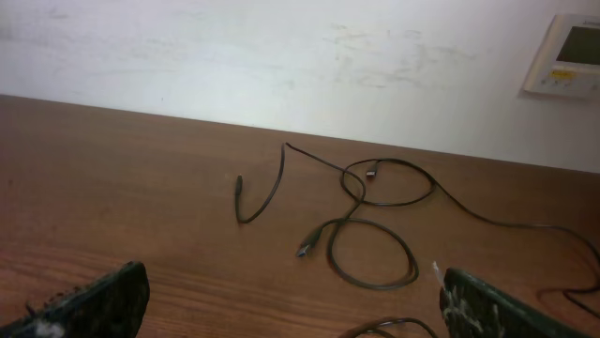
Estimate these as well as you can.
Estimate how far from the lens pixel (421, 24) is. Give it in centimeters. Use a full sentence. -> The estimated depth of pixel (421, 24) from the camera is 51.2 cm.
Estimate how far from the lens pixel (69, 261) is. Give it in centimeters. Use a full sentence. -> The estimated depth of pixel (69, 261) from the camera is 29.8 cm.
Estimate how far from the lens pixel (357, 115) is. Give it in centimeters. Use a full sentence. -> The estimated depth of pixel (357, 115) from the camera is 59.9 cm.
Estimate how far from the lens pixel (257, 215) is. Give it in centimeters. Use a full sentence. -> The estimated depth of pixel (257, 215) from the camera is 38.7 cm.
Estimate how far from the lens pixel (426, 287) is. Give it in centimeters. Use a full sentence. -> The estimated depth of pixel (426, 287) from the camera is 31.1 cm.
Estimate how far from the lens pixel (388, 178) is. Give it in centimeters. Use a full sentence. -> The estimated depth of pixel (388, 178) from the camera is 49.8 cm.
